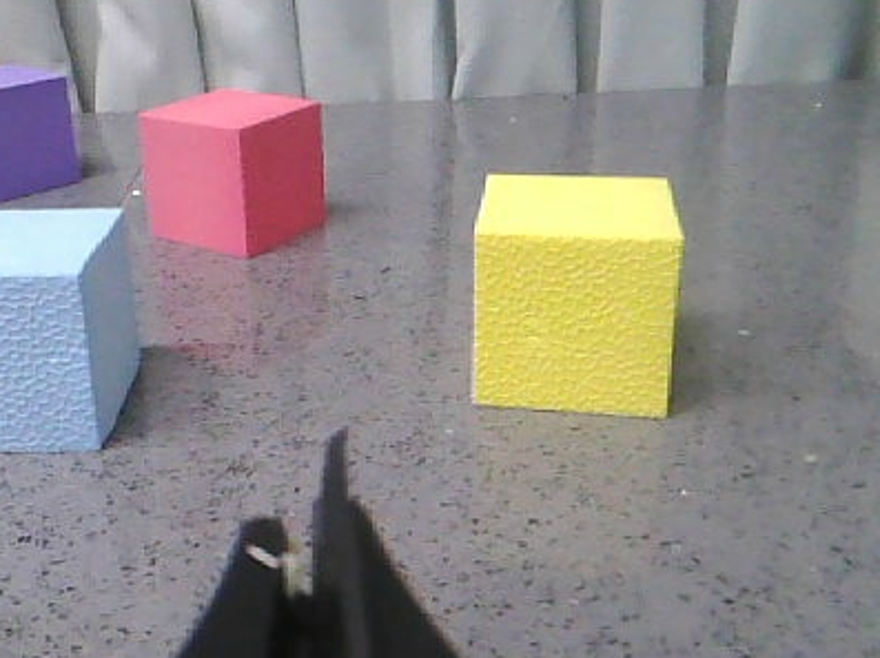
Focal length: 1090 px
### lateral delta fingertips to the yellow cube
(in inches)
3.2 inches to the right

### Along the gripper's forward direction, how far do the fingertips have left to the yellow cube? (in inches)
8.3 inches

